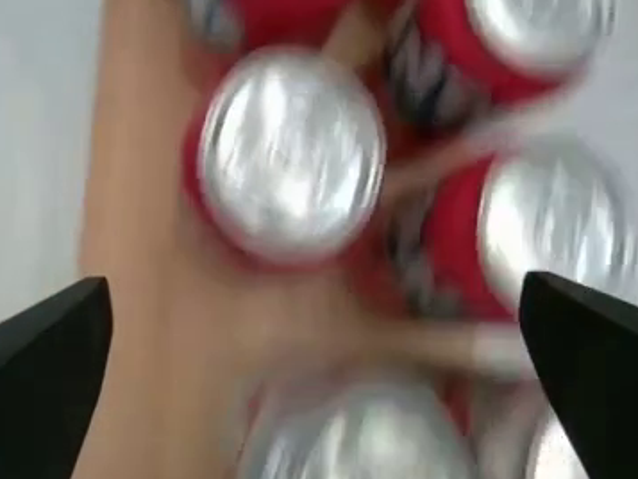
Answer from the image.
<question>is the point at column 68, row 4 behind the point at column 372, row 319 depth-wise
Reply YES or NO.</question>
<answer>YES.</answer>
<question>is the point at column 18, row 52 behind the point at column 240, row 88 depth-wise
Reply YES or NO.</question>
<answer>YES.</answer>
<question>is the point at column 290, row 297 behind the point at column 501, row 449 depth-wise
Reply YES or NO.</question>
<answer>YES.</answer>
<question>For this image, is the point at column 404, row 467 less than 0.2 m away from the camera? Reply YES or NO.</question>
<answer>YES.</answer>
